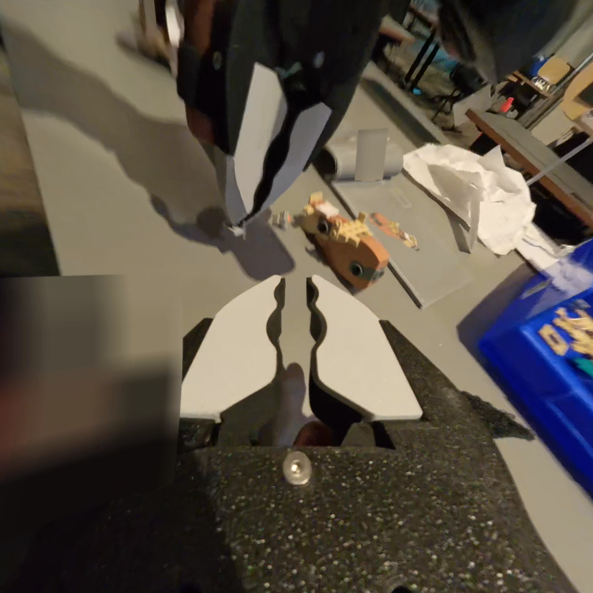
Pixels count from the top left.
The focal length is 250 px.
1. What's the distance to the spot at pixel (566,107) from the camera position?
424 millimeters
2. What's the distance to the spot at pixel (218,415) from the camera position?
63 millimeters
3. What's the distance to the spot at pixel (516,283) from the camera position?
366 millimeters
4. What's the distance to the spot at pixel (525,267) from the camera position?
403 millimeters
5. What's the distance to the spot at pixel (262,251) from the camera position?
219 millimeters
